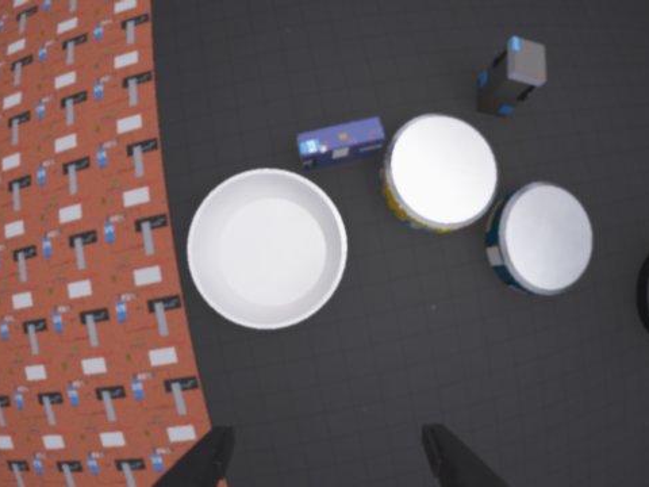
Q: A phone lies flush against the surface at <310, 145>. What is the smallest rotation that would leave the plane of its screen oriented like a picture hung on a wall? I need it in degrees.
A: 89°
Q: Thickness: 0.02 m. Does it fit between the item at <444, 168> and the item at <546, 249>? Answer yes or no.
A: no
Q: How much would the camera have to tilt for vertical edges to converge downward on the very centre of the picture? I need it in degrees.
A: 5°
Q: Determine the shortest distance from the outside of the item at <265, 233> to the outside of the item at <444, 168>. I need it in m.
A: 0.04 m
